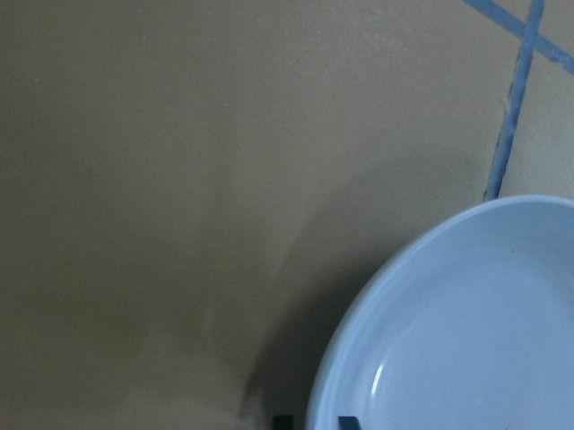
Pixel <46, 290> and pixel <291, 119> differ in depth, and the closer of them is pixel <46, 290>.
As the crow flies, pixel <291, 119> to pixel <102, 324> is 10.6 centimetres.
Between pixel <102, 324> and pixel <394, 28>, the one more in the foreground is pixel <102, 324>.
